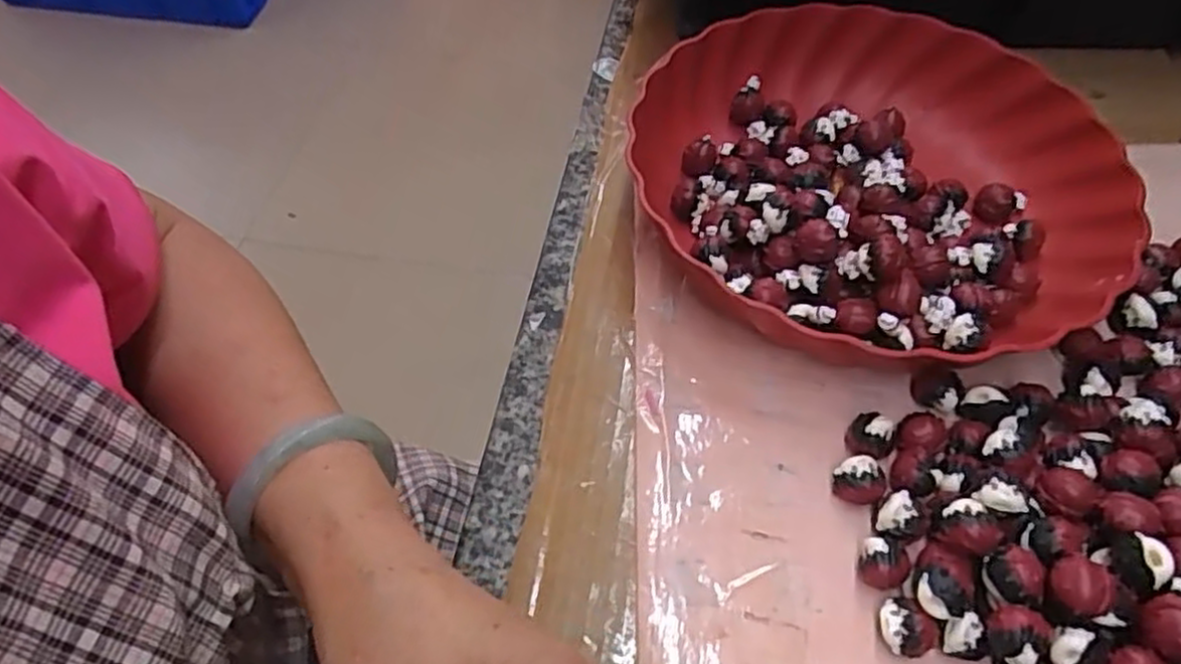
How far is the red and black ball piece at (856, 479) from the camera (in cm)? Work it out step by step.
Opposite edges: (831, 479), (886, 479)
Actual span ~ 2.3 cm
Span in the image = 886 - 831 = 55 px
Focal length ~ 740 px
Distance = focal length * actual span / span in the image = 740 * 2.3 / 55 = 30.9 cm
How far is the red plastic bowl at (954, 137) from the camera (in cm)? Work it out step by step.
Opposite edges: (633, 182), (1146, 185)
Actual span ~ 26.5 cm
Span in the image = sqrt((1146 - 633)**2 + (185 - 182)**2) = 513 px
Distance = focal length * actual span / span in the image = 740 * 26.5 / 513 = 38.2 cm
